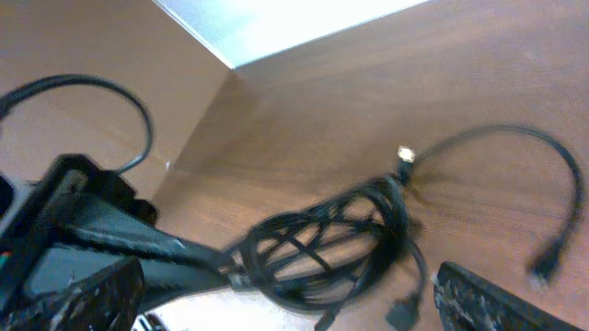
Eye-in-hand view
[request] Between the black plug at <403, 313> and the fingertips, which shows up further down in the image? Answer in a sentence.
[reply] In the image, the black plug at <403, 313> appears further down.
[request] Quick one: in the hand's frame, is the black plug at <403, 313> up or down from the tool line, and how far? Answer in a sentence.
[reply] The gripper should go 19.3 cm down.
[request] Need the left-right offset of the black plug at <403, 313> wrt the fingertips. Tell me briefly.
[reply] Estimate: 11.3 cm to the right.
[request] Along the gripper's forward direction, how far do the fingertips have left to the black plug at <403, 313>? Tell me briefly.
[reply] Something like 14.2 cm.
